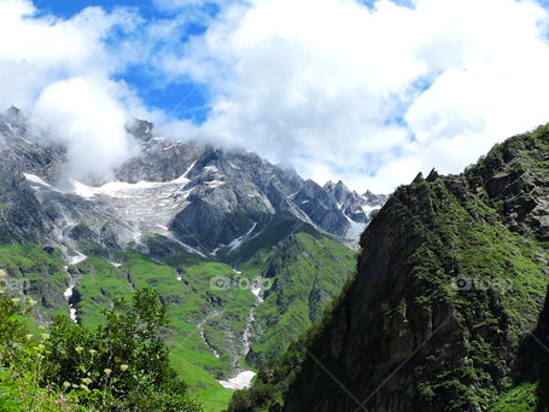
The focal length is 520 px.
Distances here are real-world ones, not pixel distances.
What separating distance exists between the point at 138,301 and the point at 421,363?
2072 inches

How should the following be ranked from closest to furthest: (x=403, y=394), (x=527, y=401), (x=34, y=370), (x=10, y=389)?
(x=10, y=389) < (x=34, y=370) < (x=527, y=401) < (x=403, y=394)

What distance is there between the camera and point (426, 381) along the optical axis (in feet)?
211

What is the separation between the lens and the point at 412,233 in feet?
264

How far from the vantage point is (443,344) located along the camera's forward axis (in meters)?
65.7

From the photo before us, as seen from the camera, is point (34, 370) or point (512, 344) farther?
point (512, 344)

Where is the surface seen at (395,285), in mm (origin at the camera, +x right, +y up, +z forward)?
(17255, -11894, 78235)

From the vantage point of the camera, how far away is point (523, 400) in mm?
55793

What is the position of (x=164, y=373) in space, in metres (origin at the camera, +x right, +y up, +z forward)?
(-4.73, -7.17, 21.39)

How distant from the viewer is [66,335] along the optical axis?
21.1 meters

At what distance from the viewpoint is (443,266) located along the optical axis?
7377cm

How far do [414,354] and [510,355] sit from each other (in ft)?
37.4

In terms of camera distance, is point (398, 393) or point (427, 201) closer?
point (398, 393)

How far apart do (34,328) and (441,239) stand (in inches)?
2598

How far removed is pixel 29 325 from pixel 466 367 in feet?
181

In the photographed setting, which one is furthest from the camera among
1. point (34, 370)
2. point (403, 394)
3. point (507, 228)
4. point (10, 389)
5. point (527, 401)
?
point (507, 228)

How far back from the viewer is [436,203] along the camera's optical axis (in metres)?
82.0

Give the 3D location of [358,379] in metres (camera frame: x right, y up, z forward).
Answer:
(12.29, -26.10, 77.98)

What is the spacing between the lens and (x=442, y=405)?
199 ft

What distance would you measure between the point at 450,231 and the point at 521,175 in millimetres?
15482

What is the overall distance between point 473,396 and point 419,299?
15.0 metres

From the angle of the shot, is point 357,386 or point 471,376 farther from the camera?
point 357,386

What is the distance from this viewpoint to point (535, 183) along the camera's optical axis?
8161 cm
